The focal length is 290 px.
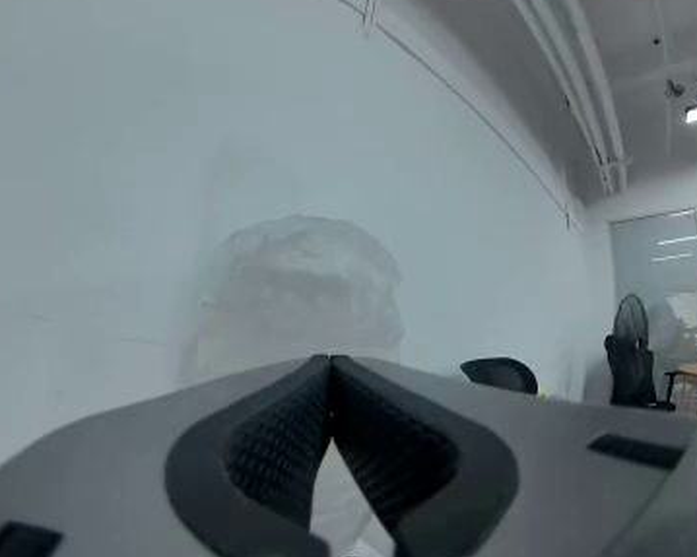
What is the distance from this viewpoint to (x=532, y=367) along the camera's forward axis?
1397 millimetres

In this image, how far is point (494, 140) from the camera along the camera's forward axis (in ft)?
3.893

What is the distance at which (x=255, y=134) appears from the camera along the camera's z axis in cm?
47.3

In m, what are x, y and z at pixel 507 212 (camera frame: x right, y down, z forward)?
(0.715, -0.270, 1.211)

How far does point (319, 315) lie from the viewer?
0.952ft

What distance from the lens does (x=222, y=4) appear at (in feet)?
1.314

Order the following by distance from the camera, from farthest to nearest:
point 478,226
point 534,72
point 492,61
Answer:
1. point 534,72
2. point 492,61
3. point 478,226

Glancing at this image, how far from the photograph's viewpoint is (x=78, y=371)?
0.312 meters

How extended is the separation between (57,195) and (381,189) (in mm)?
640

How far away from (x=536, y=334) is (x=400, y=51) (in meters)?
1.473

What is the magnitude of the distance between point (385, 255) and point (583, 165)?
12.346ft

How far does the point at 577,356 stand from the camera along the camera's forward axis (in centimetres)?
226.1

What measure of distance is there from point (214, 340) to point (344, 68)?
2.243 ft

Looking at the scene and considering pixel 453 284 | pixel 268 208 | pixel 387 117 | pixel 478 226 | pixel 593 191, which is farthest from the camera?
pixel 593 191

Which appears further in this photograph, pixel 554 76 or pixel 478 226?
pixel 554 76

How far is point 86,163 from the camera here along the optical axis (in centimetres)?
30.4

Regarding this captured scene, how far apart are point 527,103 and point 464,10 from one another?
84.8 cm

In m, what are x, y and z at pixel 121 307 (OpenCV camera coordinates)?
(-0.315, 0.054, 0.351)

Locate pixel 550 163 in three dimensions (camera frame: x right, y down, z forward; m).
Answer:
(1.589, -0.814, 1.932)

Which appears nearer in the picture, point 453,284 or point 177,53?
point 177,53

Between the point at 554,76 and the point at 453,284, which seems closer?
the point at 453,284

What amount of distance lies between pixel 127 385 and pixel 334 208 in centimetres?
48.1

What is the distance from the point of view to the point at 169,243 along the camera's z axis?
1.286 feet
